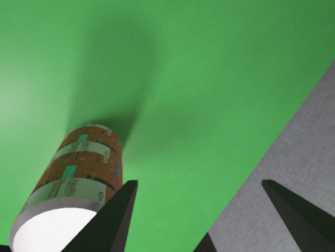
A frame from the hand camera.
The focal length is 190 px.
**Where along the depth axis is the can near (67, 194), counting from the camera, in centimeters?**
about 11 cm

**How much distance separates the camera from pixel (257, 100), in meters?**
about 0.25 m

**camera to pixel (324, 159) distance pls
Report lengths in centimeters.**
about 33 cm

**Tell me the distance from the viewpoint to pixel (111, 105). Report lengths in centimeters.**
about 21 cm

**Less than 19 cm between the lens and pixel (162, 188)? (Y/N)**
N

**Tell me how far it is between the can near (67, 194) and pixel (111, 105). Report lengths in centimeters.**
about 12 cm

